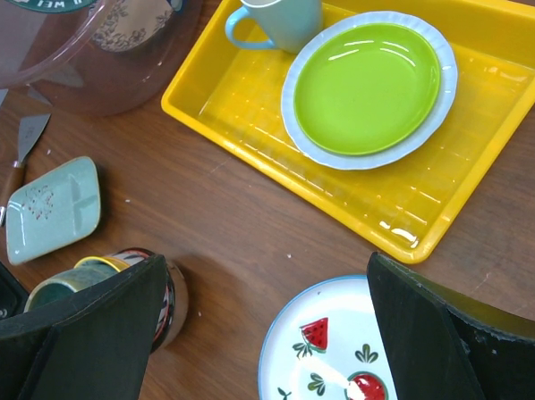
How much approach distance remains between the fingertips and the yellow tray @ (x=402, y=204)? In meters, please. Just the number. 0.167
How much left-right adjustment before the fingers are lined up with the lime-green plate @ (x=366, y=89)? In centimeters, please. right: 10.5
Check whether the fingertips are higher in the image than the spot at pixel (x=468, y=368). yes
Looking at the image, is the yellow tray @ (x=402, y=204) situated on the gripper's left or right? right
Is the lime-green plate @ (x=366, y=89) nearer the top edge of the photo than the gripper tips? yes
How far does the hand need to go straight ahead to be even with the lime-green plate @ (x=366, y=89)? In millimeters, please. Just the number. 266
